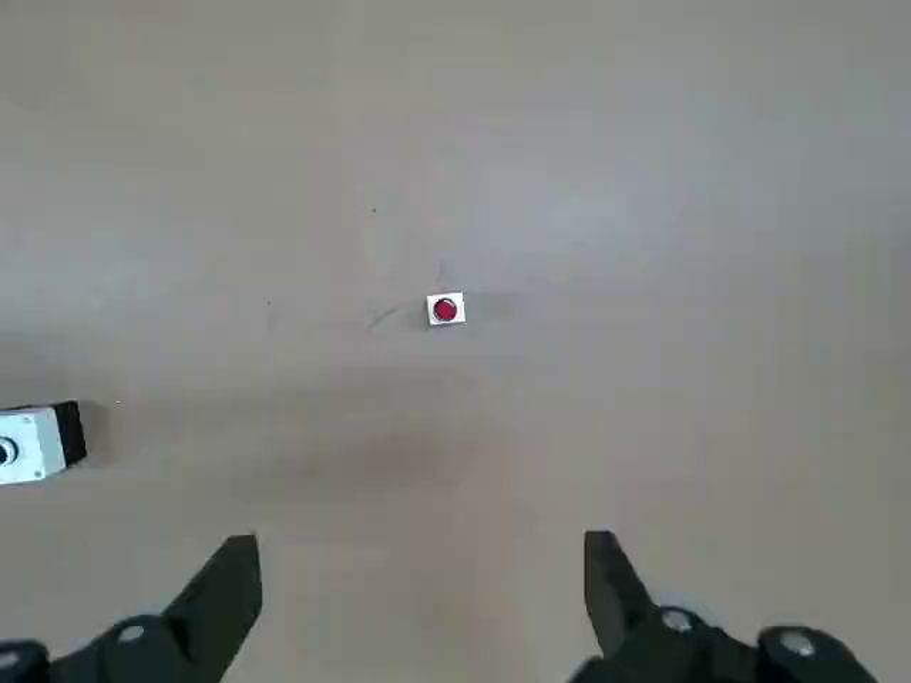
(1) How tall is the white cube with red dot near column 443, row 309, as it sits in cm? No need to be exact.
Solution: 7
